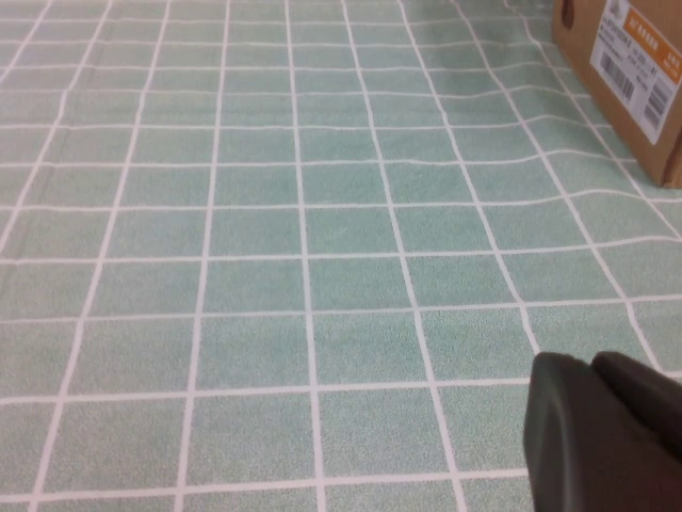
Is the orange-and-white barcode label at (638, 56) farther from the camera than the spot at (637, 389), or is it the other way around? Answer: The orange-and-white barcode label at (638, 56)
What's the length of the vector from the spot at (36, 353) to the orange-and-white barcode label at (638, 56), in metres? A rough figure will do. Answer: Approximately 0.35 metres
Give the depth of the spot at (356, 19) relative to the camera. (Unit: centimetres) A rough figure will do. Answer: Approximately 51 centimetres
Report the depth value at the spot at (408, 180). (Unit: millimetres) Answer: Approximately 352 millimetres
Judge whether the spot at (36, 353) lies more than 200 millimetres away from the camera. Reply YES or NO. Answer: YES
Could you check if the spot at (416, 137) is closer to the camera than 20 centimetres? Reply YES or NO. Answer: NO
